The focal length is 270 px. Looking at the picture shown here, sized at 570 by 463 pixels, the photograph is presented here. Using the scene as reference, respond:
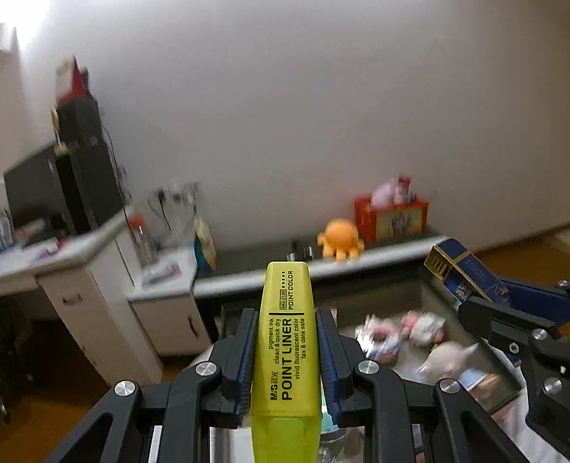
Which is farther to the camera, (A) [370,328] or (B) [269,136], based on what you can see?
(B) [269,136]

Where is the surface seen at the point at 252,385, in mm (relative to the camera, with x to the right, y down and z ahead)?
(-11, 52, 82)

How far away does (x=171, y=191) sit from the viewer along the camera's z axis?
121.8cm

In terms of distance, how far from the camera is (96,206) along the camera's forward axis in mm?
933

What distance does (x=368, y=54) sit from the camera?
1.089 meters

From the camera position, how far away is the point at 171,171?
47.02 inches

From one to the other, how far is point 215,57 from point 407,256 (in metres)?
1.213

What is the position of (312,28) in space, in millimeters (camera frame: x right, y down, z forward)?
(128, -957, 1021)

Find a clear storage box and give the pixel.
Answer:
(423, 300)

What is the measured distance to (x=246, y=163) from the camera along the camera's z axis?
4.028 feet

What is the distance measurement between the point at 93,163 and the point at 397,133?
143.7 cm

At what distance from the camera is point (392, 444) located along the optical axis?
4.2cm

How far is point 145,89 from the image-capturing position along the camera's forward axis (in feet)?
3.386

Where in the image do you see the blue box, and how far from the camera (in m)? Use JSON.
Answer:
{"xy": [463, 273], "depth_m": 0.101}

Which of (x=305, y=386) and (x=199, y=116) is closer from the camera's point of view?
(x=305, y=386)

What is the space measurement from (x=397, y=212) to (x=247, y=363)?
1220 mm

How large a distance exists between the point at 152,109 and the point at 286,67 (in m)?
0.644

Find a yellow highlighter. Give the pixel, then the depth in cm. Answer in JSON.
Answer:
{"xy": [286, 366], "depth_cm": 8.6}

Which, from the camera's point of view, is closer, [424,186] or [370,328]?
[370,328]

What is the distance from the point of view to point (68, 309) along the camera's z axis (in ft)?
2.615
